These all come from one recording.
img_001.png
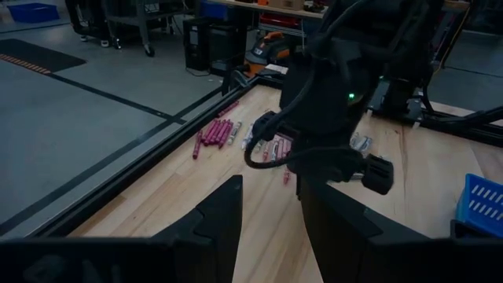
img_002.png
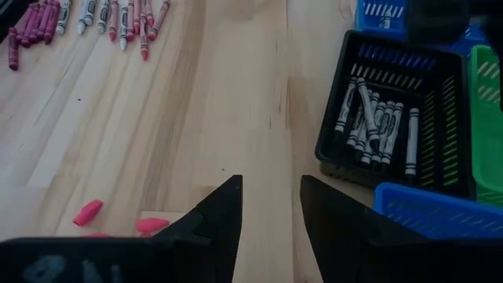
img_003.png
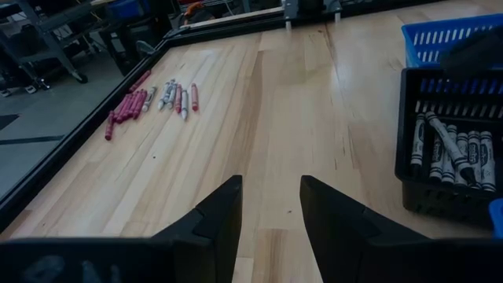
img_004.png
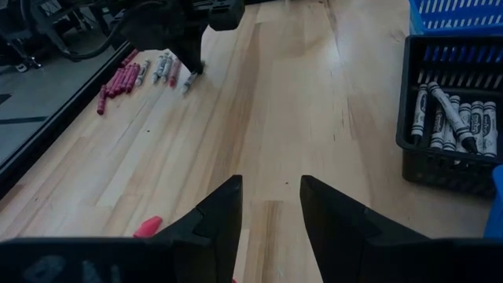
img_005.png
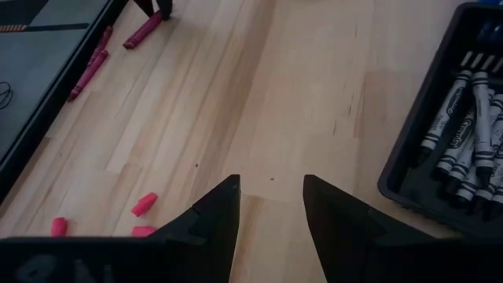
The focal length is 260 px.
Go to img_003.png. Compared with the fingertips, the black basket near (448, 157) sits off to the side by 6.3 inches right.
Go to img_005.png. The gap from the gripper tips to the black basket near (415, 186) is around 5.2 inches.
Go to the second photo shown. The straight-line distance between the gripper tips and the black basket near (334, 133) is 6.4 inches.
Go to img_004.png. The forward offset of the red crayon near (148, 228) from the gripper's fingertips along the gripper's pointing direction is 3.1 inches.
